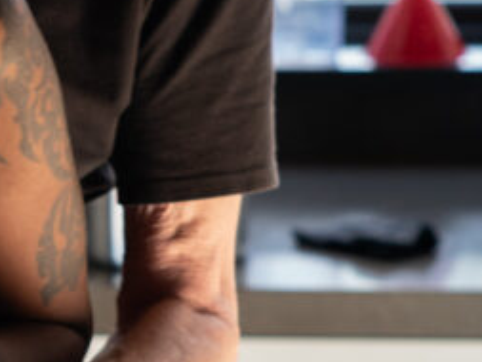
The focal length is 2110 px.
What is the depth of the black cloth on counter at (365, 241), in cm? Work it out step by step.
Edges: (295, 247), (439, 241)
Real span ≈ 16.9 cm
Span in pixels = √((439 - 295)² + (247 - 241)²) = 144 px
Depth = focal length · real span / span in pixels = 2110 · 16.9 / 144 = 247.6 cm
